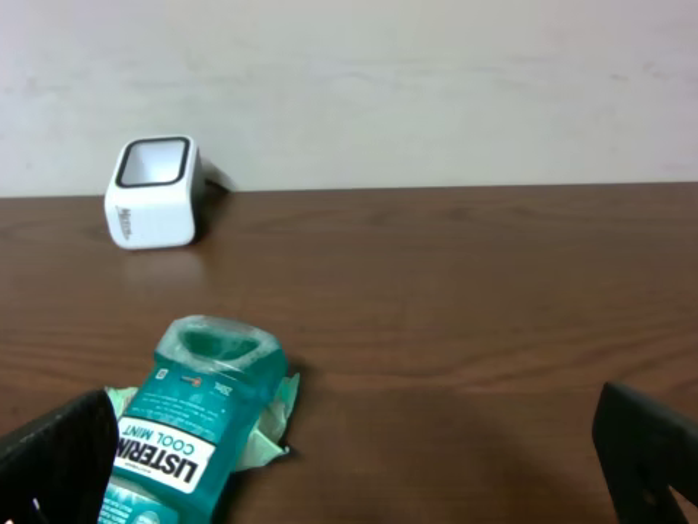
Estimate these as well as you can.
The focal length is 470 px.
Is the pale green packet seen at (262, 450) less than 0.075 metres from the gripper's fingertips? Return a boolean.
false

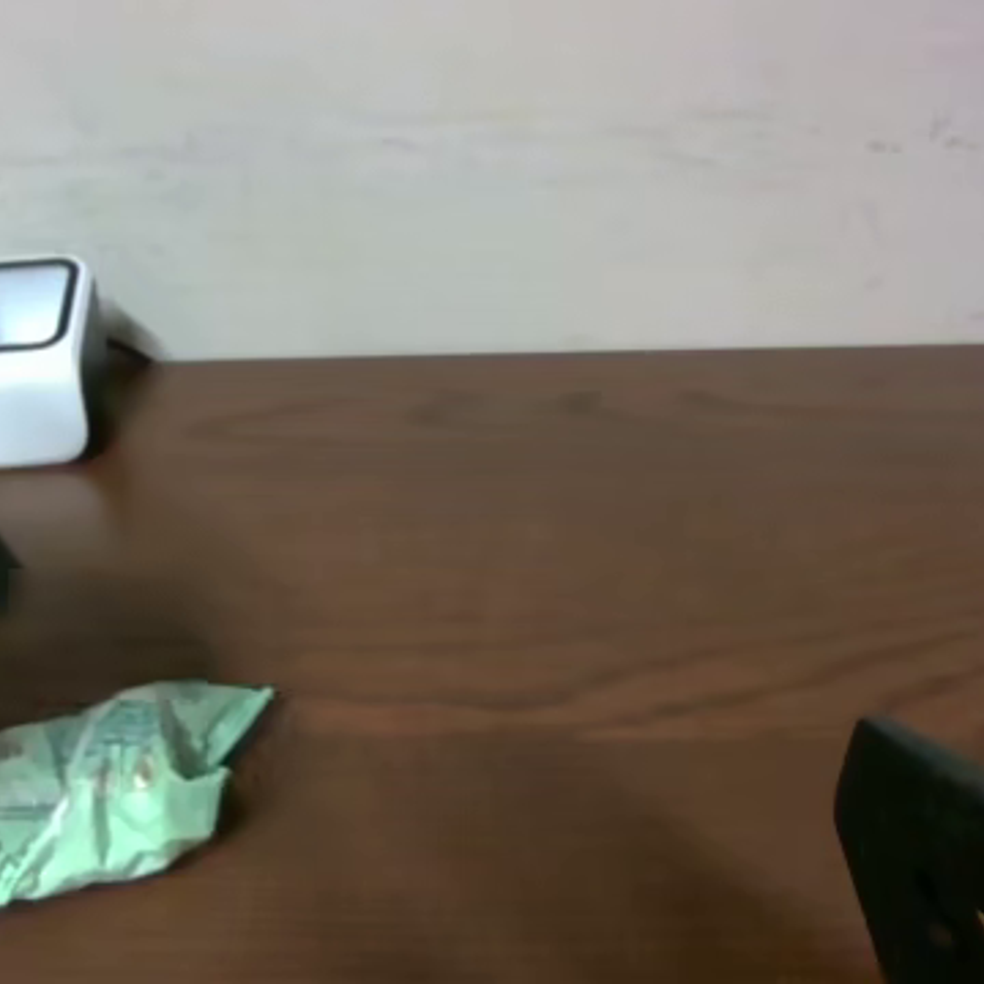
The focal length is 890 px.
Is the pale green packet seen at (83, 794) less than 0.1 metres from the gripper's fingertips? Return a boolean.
false

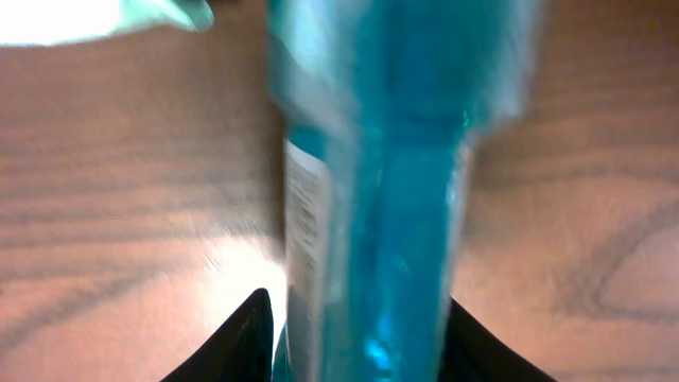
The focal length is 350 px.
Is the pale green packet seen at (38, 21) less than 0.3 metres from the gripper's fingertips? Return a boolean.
true

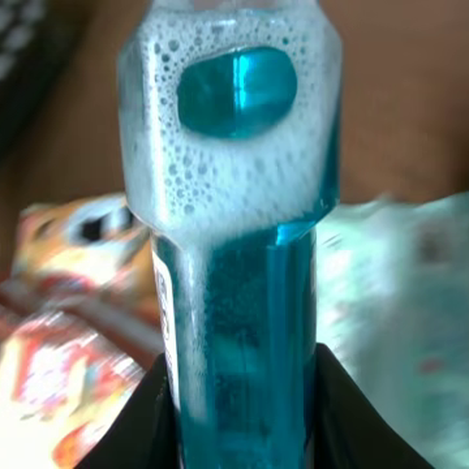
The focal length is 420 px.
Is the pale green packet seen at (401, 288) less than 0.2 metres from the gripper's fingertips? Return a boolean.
true

